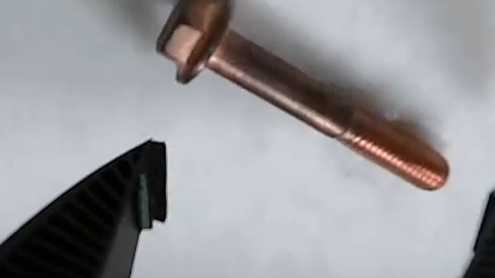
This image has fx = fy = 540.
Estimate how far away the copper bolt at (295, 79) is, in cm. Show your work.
Actual size ~ 7.1 cm
Endpoints: (166, 22), (424, 136)
Size in pixels = sqrt((424 - 166)**2 + (136 - 22)**2) = 282 px
Distance = focal length * actual size / size in pixels = 540 * 7.1 / 282 = 13.6 cm
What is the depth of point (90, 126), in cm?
16.1
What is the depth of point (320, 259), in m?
0.172
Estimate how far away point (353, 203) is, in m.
0.155
